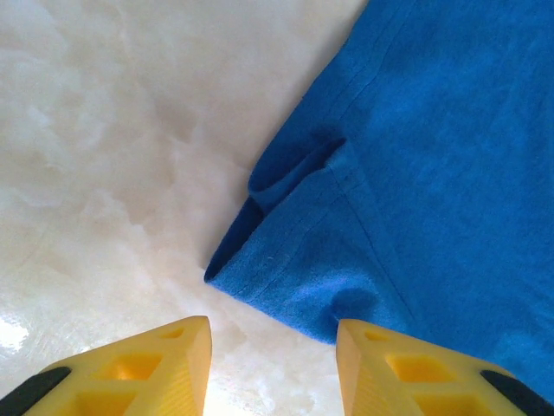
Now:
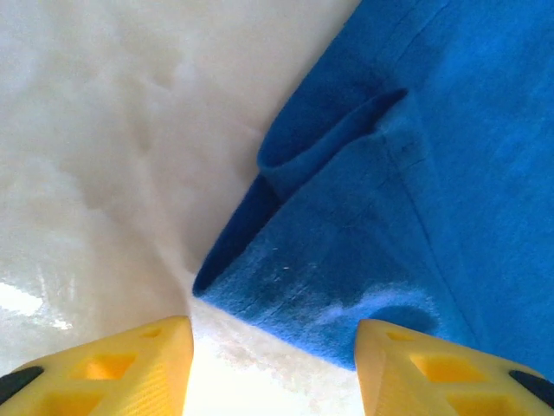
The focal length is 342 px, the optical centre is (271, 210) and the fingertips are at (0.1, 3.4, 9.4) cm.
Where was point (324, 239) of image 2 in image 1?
[295, 239]
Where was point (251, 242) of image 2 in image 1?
[246, 241]
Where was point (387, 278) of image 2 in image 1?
[339, 266]
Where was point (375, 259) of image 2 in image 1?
[331, 255]
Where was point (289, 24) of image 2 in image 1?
[266, 99]
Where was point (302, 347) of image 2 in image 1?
[283, 319]
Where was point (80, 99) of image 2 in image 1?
[130, 151]
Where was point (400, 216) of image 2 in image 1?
[347, 223]
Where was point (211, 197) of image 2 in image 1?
[215, 214]
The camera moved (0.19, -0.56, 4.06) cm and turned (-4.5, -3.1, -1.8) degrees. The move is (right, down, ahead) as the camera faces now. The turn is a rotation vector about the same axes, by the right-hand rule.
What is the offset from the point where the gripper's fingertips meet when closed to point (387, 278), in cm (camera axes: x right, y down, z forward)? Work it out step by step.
Same point in image 1: (339, 266)
Lens distortion: small
Corrected for the turn = (339, 266) rotated by (4.5, 3.1, 1.8) degrees = (356, 242)
Shift in y = 242 - 278 = -36 px
Pixels from centre = 242 - 210 = 32 px
Depth = (focal length * move down - pixels from centre * move ahead) / shift = (342 * (-0.56) - 32 * 4.06) / (-36) = (-191.52 - 129.92) / (-36) = -321.44 / (-36) = 8.9 cm
Right of the camera = (x - centre x) * depth / focal length = (387 - 271) * 8.9 / 342 = 3.0 cm
Down from the camera = (y - centre y) * depth / focal length = (278 - 210) * 8.9 / 342 = 1.8 cm
Offset = (right, down, depth) - fingertips = (3.0, 1.8, 8.9) - (0.1, 3.4, 9.4) = (2.9, -1.6, -0.5) cm
Between the fingers? maybe
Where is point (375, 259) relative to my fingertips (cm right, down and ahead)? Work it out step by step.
Same point in image 1: (331, 255)
Lens distortion: small
Corrected for the turn = (331, 255) rotated by (4.5, 3.1, 1.8) degrees = (349, 230)
Shift in y = 230 - 259 = -29 px
Pixels from centre = 230 - 210 = 20 px
Depth = (focal length * move down - pixels from centre * move ahead) / shift = (342 * (-0.56) - 20 * 4.06) / (-29) = (-191.52 - 81.2) / (-29) = -272.72 / (-29) = 9.4 cm
Right of the camera = (x - centre x) * depth / focal length = (375 - 271) * 9.4 / 342 = 2.9 cm
Down from the camera = (y - centre y) * depth / focal length = (259 - 210) * 9.4 / 342 = 1.3 cm
Offset = (right, down, depth) - fingertips = (2.9, 1.3, 9.4) - (0.1, 3.4, 9.4) = (2.8, -2.1, 0.0) cm
Between the fingers? no
